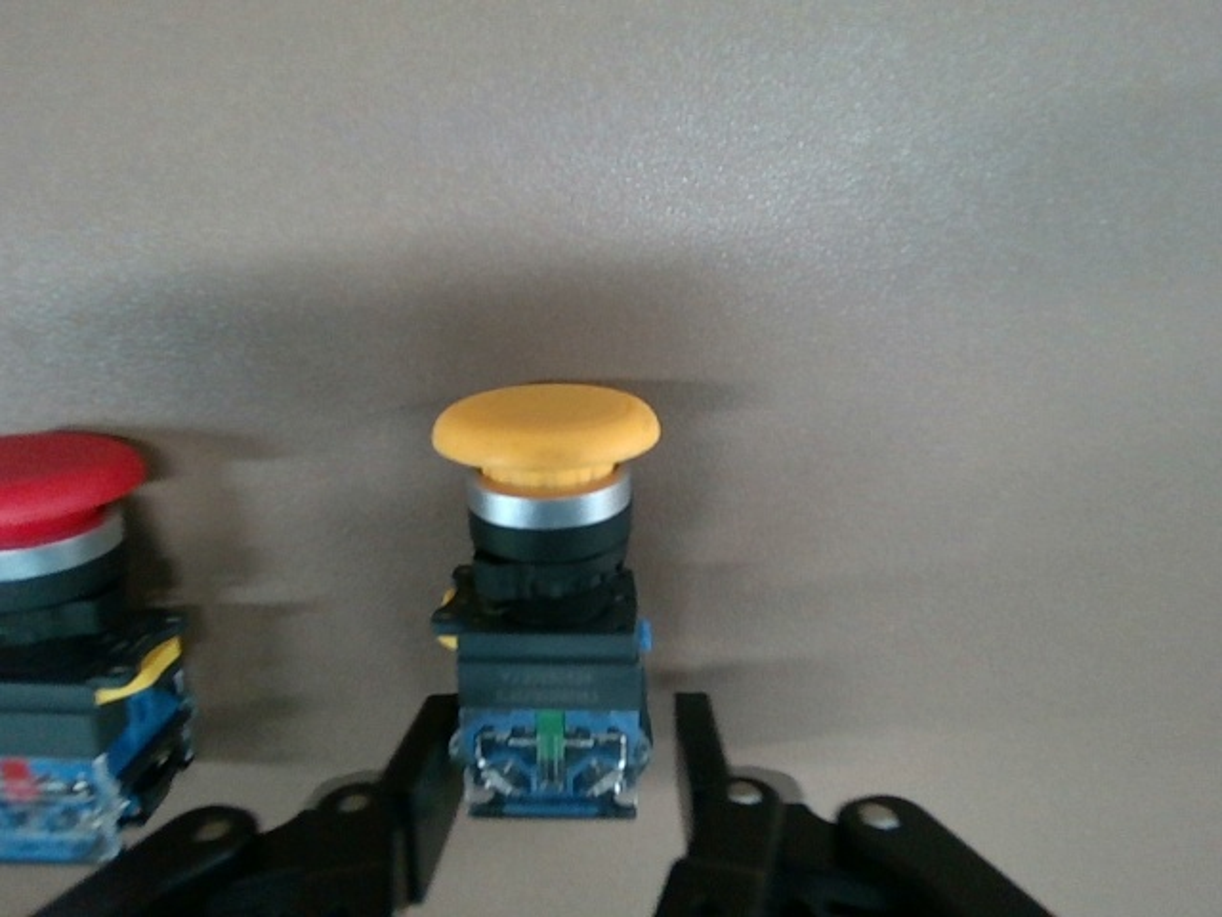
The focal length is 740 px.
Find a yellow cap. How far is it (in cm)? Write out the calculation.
Position in the image: (548, 438)
Endpoints: (432, 438), (657, 438)
Size in the image = 657 − 432 = 225 px
Actual size ≈ 3.8 cm
Depth = focal length × actual size ÷ size in the image = 740 × 3.8 ÷ 225 = 12.5 cm
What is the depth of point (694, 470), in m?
0.149
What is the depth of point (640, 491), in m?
0.151
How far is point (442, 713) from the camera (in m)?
0.150
